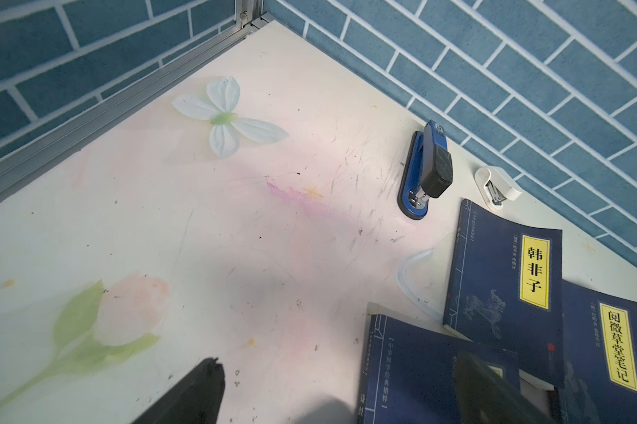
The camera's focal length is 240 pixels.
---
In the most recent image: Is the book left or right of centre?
right
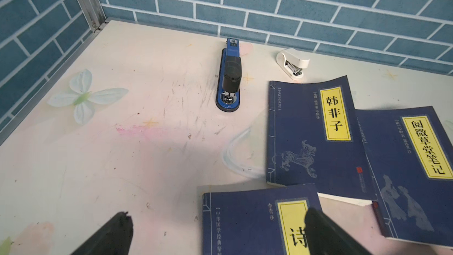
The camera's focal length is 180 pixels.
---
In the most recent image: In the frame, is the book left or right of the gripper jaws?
right
